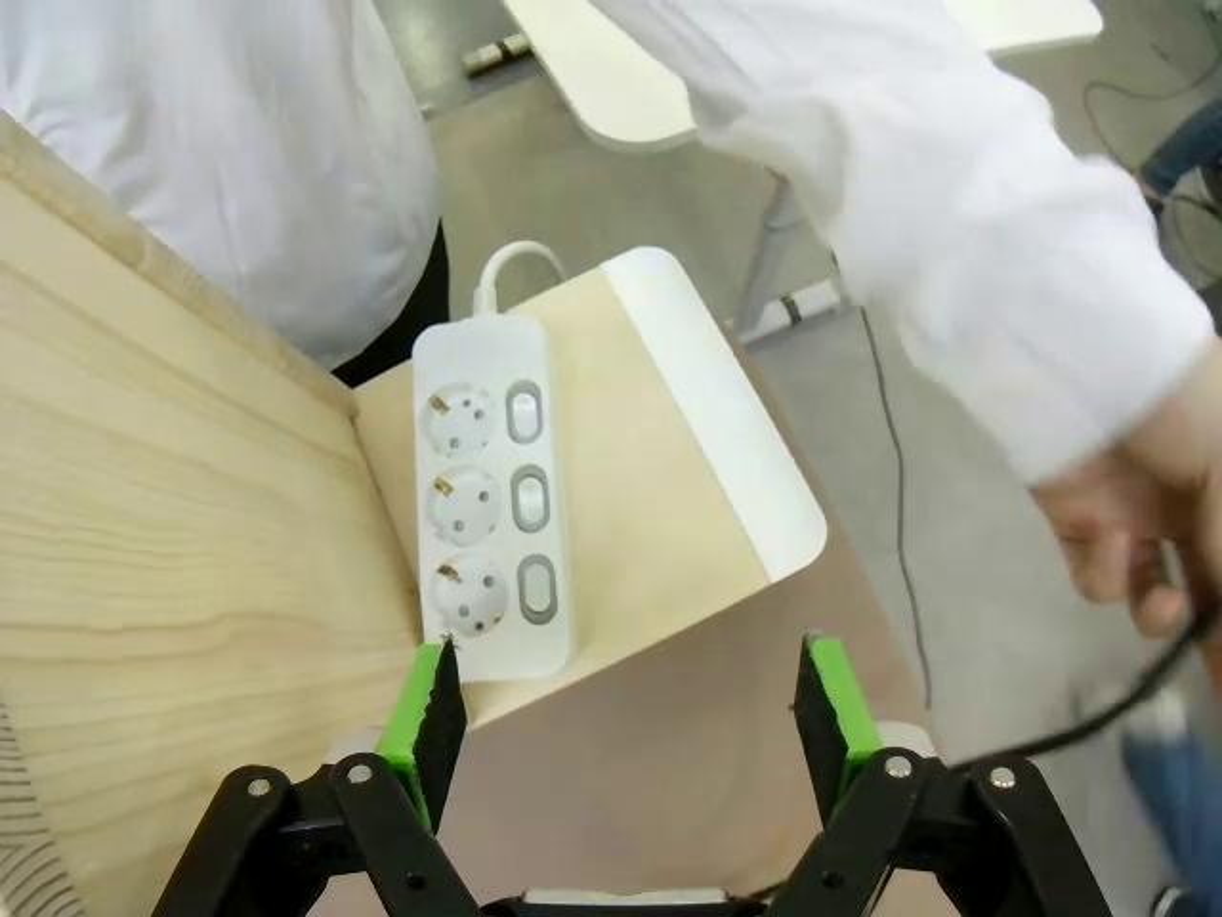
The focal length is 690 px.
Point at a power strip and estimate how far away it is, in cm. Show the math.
Position in the image: (493, 558)
Edges: (476, 318), (501, 678)
Apparent size = sqrt((501 - 476)^2 + (678 - 318)^2) = 361 px
True size: about 17.4 cm
Distance = focal length * true size / apparent size = 690 * 17.4 / 361 = 33.3 cm
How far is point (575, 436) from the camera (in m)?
0.362
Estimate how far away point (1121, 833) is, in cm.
106.6
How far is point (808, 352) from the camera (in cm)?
135.3
